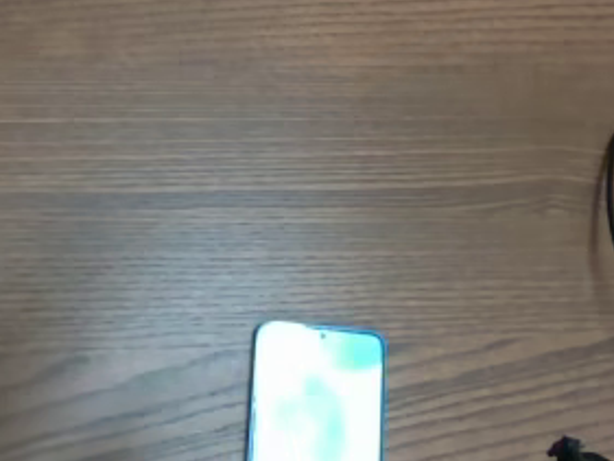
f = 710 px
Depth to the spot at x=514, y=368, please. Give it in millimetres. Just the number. 450
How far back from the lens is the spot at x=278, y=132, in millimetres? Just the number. 441
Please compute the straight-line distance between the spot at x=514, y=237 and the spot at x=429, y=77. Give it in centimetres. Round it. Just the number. 12
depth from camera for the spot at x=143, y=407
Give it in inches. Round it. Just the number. 15
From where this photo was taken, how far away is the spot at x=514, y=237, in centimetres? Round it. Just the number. 47
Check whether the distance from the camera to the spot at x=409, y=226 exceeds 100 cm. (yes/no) No
